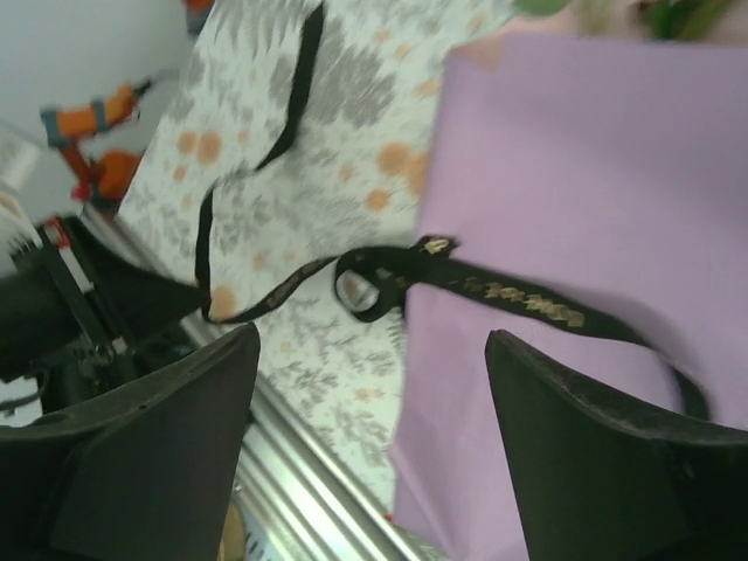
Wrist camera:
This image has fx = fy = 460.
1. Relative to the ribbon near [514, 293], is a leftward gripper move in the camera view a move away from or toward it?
away from
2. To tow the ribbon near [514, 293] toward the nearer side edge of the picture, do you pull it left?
no
